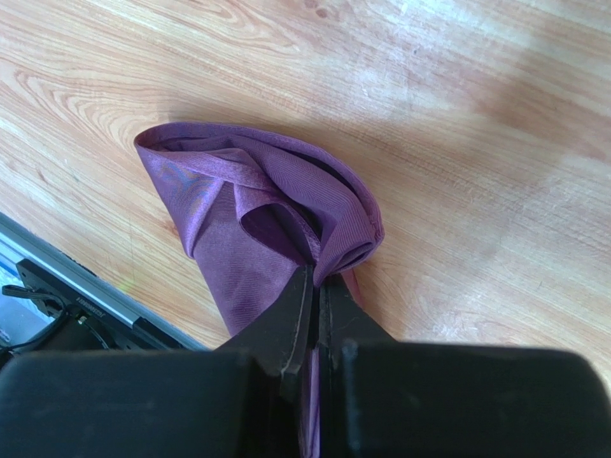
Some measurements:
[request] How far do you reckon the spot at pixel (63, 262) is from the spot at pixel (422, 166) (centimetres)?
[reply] 36.1 centimetres
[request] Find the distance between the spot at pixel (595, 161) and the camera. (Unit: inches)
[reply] 4.9 inches
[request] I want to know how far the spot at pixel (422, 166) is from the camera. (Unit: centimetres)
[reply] 15.6 centimetres
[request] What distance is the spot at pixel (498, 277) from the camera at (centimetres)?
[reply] 16.6 centimetres
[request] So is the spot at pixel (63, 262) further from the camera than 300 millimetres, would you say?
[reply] Yes
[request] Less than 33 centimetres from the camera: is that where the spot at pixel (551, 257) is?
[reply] Yes
